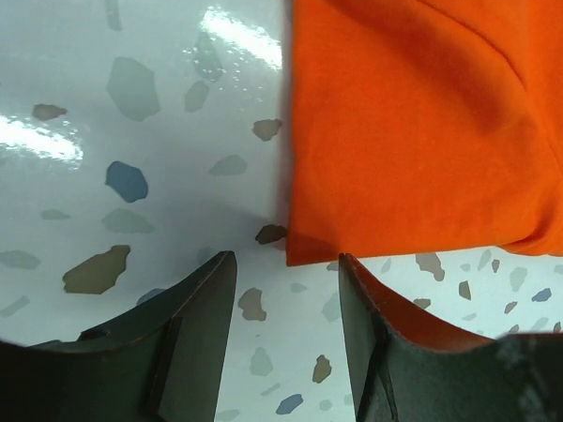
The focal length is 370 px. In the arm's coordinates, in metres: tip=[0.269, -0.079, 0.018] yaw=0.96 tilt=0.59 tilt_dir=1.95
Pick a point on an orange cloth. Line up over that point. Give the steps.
Orange cloth: at (447, 102)
Where the gripper would land: (278, 247)
Gap right in the picture ≈ 0.072 m
Gap up in the picture ≈ 0.059 m
Picture right, in the arm's axes = (cos(yaw), sin(yaw)) = (cos(0.96), sin(0.96)) = (0.574, 0.819)
Picture up, in the arm's axes = (-sin(yaw), cos(yaw)) = (-0.819, 0.574)
Move = gap right * picture right + gap up * picture up = 0.072 * (0.574, 0.819) + 0.059 * (-0.819, 0.574) = (-0.007, 0.093) m
New position = tip + move = (0.269, -0.079) + (-0.007, 0.093) = (0.262, 0.014) m
Length of the move = sqrt((-0.007)^2 + 0.093^2) = 0.093 m
Lined up already (within 0.02 m)? 0.093 >= 0.02, so no
